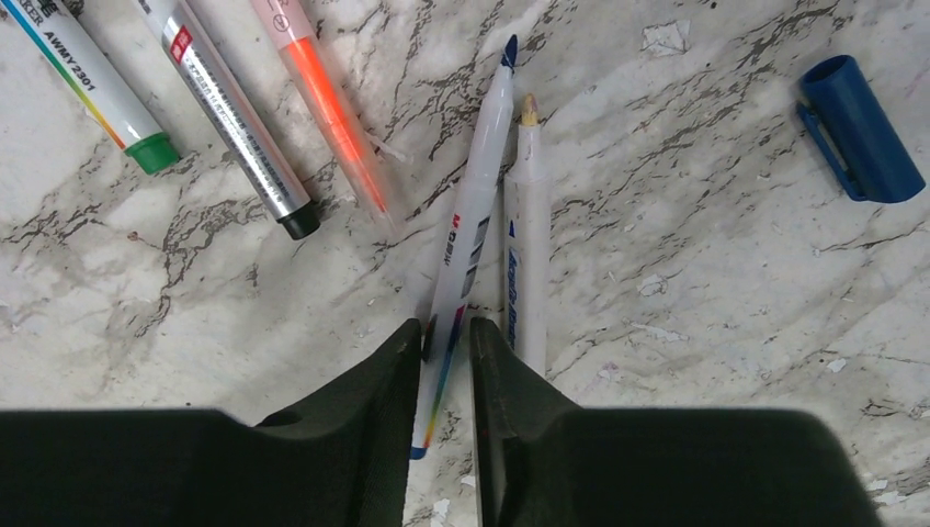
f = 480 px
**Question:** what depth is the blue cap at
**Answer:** ~11.5 centimetres.

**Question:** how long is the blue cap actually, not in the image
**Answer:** ~4.1 centimetres.

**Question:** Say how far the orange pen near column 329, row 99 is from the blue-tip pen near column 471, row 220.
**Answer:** ~4.7 centimetres.

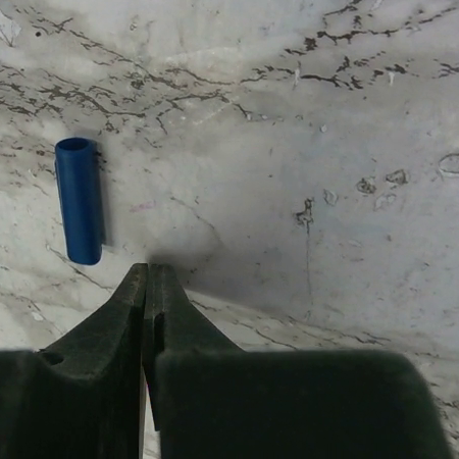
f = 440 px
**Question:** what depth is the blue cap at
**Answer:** ~13.6 centimetres.

